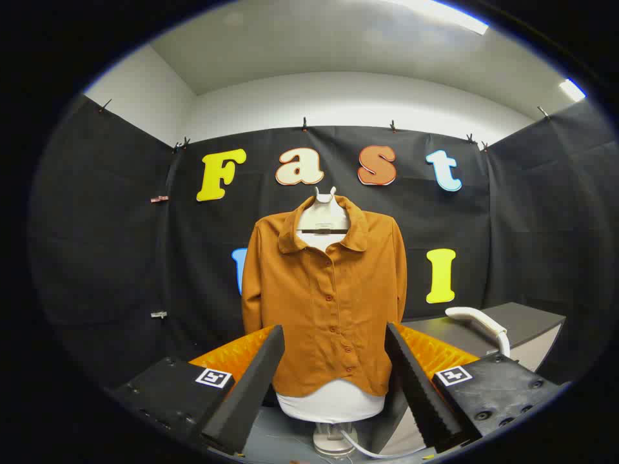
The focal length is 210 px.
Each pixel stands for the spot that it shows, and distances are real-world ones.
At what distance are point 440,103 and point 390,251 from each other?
1.51 metres

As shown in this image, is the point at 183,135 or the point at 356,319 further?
the point at 183,135

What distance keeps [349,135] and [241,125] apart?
2.170 ft

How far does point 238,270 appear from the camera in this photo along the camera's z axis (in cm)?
92.1

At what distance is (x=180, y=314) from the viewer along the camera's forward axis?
0.89m

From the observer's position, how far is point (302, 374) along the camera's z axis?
1.409 ft

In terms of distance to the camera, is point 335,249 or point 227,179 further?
point 227,179

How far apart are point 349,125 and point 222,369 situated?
1284 mm

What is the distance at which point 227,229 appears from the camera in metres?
0.95

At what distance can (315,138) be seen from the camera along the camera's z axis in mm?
1028

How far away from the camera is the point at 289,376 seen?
0.43 m

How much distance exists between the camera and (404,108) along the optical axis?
1069mm

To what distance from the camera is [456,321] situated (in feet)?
1.56

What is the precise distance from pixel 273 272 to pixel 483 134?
5.682ft

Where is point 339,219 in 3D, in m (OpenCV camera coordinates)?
(0.079, -0.039, 0.556)

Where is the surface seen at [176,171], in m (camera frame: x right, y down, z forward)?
(-0.794, -0.413, 1.015)
